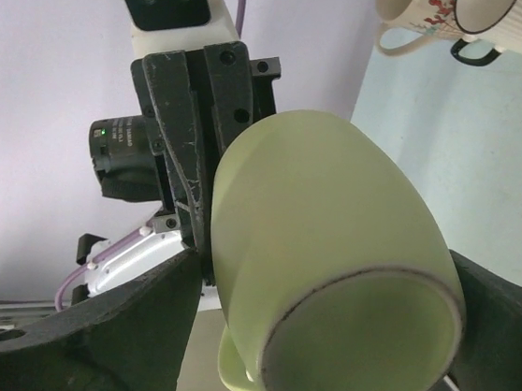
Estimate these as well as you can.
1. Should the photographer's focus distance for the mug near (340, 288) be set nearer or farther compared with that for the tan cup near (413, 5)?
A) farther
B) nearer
B
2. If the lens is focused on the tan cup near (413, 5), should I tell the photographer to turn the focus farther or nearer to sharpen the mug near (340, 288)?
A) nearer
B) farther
A
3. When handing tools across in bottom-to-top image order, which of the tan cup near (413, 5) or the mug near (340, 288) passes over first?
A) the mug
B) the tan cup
A
